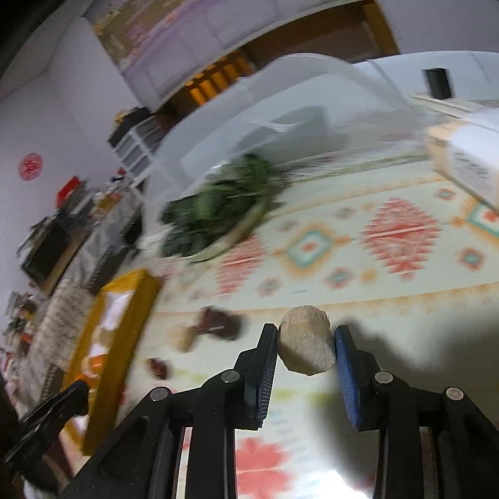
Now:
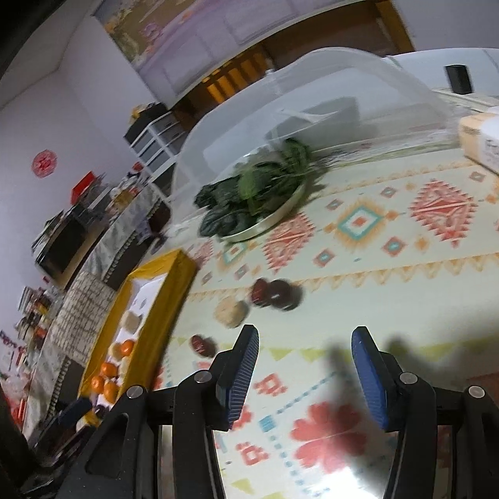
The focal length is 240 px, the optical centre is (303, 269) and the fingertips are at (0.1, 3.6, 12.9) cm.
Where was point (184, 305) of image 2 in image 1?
[147, 325]
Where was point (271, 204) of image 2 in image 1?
[225, 224]
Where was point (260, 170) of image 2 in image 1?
[217, 189]
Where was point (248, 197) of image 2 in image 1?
[203, 217]
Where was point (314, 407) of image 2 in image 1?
[250, 440]
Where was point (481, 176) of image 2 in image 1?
[450, 193]
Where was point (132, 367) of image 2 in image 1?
[102, 382]
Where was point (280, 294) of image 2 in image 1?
[223, 325]
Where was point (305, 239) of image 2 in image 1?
[253, 264]
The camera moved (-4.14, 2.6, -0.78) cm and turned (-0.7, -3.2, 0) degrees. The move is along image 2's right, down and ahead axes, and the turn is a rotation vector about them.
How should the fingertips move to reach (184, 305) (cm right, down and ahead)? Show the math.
Same point in image 1: (147, 325)
Lens distortion: too large to triangulate
Depth by eye ≈ 31.4 cm
Right of the camera ≈ -17.1 cm
Down from the camera ≈ 5.2 cm
From the fingertips = (right, down, depth) - fingertips = (-17.1, 5.2, 31.4) - (0.1, 3.6, 12.9) = (-17.2, 1.6, 18.5) cm
Would closing now pinch that exact spot? no
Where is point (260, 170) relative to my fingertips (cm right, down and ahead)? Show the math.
Same point in image 1: (217, 189)
Lens distortion: too large to triangulate
Depth by eye ≈ 30.7 cm
Right of the camera ≈ -5.9 cm
Down from the camera ≈ -13.6 cm
From the fingertips = (right, down, depth) - fingertips = (-5.9, -13.6, 30.7) - (0.1, 3.6, 12.9) = (-6.0, -17.2, 17.8) cm
Would closing now pinch that exact spot? no
